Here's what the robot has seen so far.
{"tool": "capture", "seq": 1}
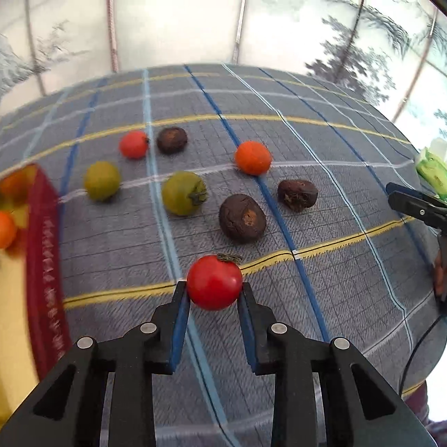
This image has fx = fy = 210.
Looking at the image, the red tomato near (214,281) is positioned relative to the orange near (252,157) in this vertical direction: down.
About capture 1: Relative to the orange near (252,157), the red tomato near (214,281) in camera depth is closer.
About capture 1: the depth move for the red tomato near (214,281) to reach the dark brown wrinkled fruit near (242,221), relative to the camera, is farther
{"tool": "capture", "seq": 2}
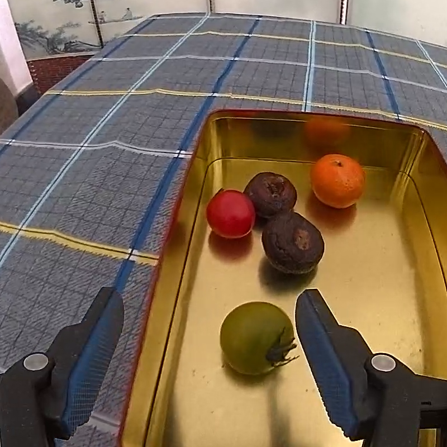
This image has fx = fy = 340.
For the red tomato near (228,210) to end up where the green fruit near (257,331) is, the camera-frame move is 1.0 centimeters right, 5.5 centimeters down and 6.2 centimeters back.
